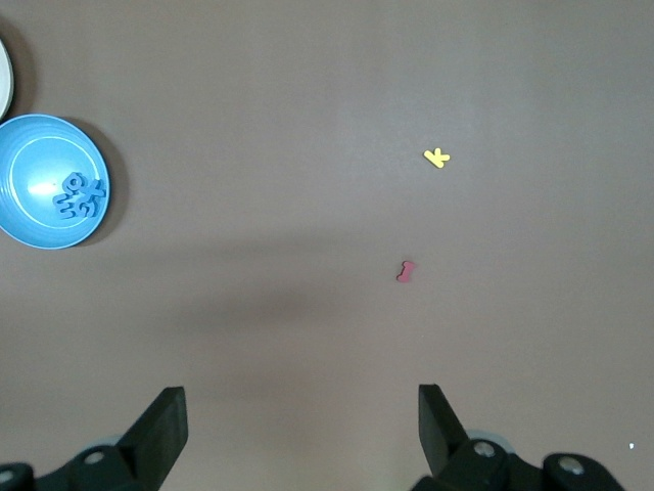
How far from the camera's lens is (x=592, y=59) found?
547mm

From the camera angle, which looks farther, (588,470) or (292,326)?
(292,326)

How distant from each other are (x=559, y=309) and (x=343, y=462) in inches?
16.83

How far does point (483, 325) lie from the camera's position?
61.3cm

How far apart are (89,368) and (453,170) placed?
66.2 cm

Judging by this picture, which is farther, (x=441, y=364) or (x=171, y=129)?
(x=441, y=364)

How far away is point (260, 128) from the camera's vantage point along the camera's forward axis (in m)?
0.579

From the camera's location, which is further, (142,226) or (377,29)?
(142,226)

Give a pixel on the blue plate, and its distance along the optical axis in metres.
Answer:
[20, 195], 0.603 metres

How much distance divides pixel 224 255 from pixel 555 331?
0.527 m

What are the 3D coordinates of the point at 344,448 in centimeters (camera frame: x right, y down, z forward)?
(2.6, 33.5, 65.5)

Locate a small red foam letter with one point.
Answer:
[408, 270]

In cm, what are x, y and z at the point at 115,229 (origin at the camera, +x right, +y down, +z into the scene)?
(-33.1, -2.7, 61.1)

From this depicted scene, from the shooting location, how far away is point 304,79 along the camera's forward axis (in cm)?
56.6

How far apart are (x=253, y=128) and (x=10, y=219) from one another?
399 mm

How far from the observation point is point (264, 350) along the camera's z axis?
0.633 meters

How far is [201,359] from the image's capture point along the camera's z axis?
0.639 meters

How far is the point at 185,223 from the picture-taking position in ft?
1.985

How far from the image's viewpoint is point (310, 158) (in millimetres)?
583

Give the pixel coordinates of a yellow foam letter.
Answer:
[436,158]
